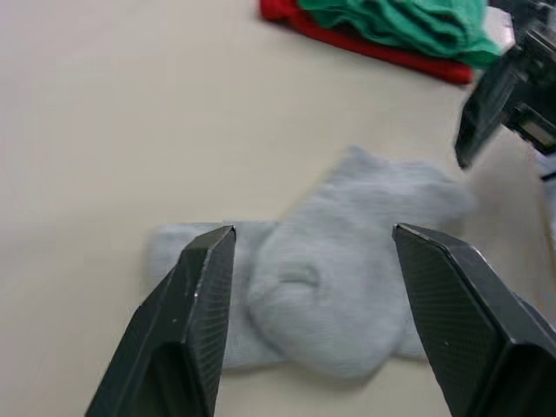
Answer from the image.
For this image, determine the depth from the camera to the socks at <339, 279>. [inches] 6.9 inches
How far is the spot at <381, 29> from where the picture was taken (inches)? 13.6 inches
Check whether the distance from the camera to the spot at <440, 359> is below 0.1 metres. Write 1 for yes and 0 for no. 1
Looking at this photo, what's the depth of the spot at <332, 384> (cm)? 14.6 centimetres
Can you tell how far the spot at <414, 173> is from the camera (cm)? 24.4 centimetres
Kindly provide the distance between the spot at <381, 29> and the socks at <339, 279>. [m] 0.286 metres
